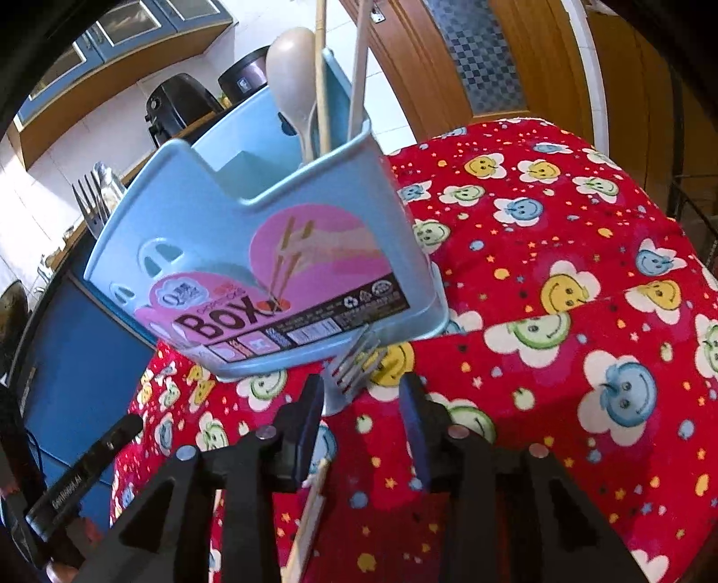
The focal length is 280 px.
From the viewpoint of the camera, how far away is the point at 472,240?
0.552 ft

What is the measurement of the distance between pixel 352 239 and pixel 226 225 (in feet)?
0.149

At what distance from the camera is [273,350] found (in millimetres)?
146

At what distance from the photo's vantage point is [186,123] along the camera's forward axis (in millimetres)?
615

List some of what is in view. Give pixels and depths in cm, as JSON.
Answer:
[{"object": "pale spoon", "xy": [292, 81], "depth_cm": 8.5}, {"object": "light blue utensil box", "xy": [269, 269], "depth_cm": 10.2}, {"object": "wooden chopstick", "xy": [310, 516], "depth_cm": 9.7}, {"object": "metal fork", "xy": [355, 363], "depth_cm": 13.4}]

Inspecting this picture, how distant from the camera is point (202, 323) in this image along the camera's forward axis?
0.413 ft

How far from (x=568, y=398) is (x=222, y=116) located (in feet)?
2.975

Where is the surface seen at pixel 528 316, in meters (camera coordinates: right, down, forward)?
(0.083, 0.003, 0.117)

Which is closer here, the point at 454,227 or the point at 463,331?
the point at 463,331

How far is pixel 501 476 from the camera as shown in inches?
2.49

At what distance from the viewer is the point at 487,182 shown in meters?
0.194

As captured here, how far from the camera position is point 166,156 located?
0.061 metres

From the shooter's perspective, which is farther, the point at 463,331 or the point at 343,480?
the point at 463,331

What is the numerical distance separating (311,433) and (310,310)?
5.6 cm

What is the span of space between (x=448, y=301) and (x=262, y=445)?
0.122m

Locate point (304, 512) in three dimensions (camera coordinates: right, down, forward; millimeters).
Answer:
(-25, 91, 99)

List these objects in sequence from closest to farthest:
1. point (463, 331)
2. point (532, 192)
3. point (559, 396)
point (559, 396)
point (463, 331)
point (532, 192)

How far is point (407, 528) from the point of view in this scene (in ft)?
0.271
